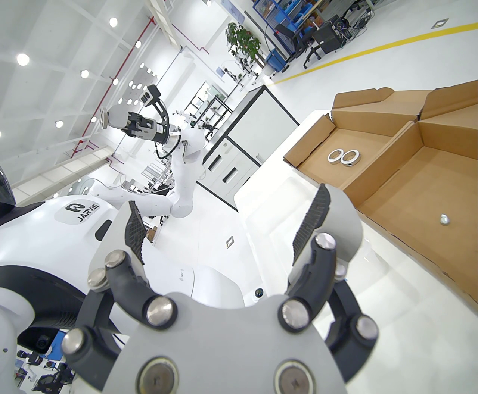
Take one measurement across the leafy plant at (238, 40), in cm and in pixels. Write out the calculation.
Real size ≈ 75.7 cm
Edge pixels: (226, 36), (259, 49)
Size in the image = √((259 − 226)² + (49 − 36)²) = 35 px
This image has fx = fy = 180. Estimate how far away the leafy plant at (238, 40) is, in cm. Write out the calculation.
Distance from the camera = focal length × real size ÷ size in the image = 180 × 75.7 ÷ 35 = 389.3 cm
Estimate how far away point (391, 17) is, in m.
2.052
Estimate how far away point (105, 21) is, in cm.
360.2
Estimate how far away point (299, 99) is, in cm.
293.2
